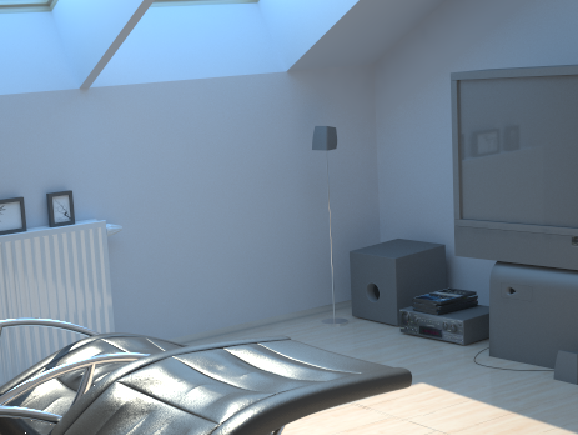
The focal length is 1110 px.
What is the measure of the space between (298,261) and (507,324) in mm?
1556

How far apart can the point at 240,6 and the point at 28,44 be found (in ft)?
4.81

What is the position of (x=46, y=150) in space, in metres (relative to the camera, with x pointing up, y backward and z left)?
(0.36, -5.77, 1.28)

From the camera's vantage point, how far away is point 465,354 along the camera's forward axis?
589 centimetres

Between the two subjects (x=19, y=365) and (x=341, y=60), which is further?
(x=341, y=60)

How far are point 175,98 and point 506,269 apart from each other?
202 cm

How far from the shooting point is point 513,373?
18.1 ft

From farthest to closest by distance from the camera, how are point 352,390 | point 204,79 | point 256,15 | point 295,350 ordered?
1. point 256,15
2. point 204,79
3. point 295,350
4. point 352,390

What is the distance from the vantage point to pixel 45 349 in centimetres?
571

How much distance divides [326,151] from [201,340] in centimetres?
132

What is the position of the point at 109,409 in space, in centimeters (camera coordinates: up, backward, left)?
(-55, -313, 51)

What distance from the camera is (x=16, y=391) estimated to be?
11.0ft

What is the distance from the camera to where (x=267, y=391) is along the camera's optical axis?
298 cm

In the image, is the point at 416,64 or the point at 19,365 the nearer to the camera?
the point at 19,365

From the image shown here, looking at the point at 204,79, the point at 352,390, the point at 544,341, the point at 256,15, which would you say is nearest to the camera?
the point at 352,390

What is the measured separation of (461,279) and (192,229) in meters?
1.64

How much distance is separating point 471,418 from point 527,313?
95 cm

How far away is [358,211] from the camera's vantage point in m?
7.13

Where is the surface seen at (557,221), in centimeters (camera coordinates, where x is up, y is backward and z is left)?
(-3, -551, -127)

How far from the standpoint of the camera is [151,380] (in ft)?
10.5

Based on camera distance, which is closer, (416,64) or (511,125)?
(511,125)

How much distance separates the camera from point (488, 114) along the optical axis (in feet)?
18.8

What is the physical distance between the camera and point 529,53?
6.14m
